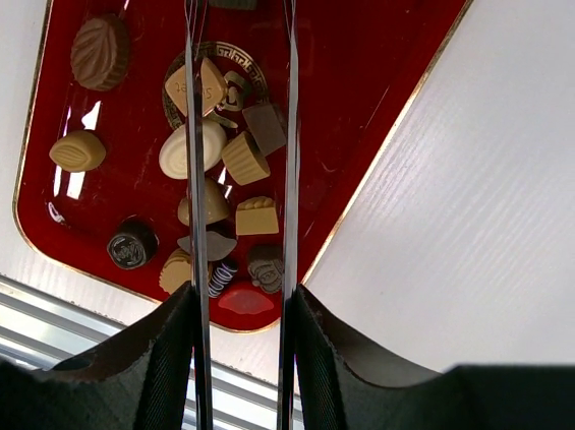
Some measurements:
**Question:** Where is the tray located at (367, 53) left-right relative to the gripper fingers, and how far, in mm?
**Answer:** 58 mm to the right

